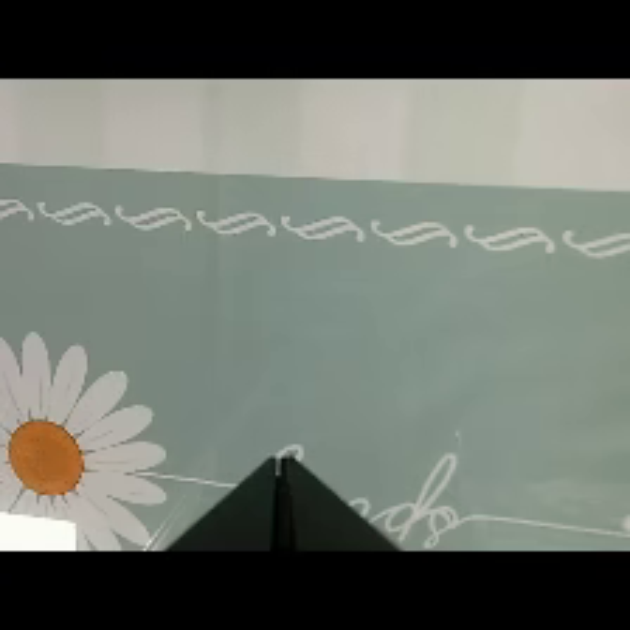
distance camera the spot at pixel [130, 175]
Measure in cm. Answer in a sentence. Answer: The estimated depth of the spot at pixel [130, 175] from the camera is 26.9 cm.
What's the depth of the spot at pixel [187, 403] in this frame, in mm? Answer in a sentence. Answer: Looking through the camera, the spot at pixel [187, 403] is about 291 mm away.
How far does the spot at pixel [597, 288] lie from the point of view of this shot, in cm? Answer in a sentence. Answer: The spot at pixel [597, 288] has a depth from the camera of 24.7 cm.
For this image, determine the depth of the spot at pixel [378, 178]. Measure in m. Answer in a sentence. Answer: From the viewpoint of this photo, the spot at pixel [378, 178] is 0.251 m away.
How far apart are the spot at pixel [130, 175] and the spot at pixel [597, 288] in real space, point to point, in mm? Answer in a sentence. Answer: In the real scene, the spot at pixel [130, 175] and the spot at pixel [597, 288] are separated by 191 mm, point to point.
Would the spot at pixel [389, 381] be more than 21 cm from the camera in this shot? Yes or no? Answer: yes
